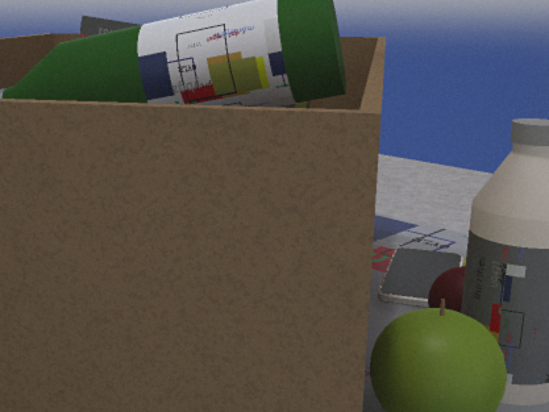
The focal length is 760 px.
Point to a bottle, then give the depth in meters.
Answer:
[203, 58], 0.592 meters

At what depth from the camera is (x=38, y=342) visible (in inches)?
12.84

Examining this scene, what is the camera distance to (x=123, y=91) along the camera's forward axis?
0.61m

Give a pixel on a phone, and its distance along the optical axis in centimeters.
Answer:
(414,275), 73.1 centimeters

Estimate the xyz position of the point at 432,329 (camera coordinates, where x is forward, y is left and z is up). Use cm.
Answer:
(45.6, -9.3, -7.3)

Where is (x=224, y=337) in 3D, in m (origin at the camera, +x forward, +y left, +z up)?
(0.312, 0.021, -0.055)

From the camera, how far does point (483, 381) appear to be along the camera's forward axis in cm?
44.5

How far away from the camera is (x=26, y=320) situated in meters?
0.32

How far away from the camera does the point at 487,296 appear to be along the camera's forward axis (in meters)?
0.51

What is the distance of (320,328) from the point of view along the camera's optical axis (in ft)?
1.00

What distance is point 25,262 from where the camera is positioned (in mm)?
317

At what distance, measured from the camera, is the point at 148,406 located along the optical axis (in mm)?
326
